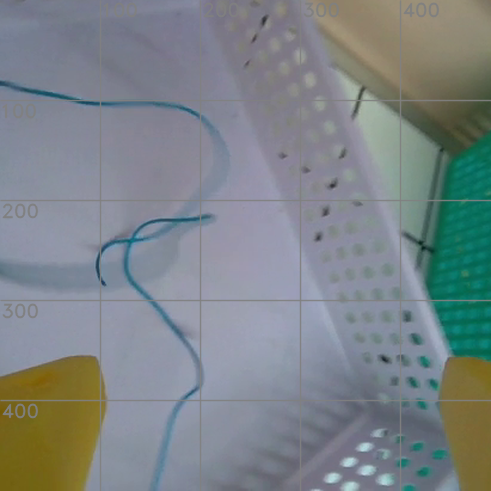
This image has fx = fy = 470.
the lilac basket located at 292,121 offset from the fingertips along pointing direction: 22 cm.
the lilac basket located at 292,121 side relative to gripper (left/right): Right.
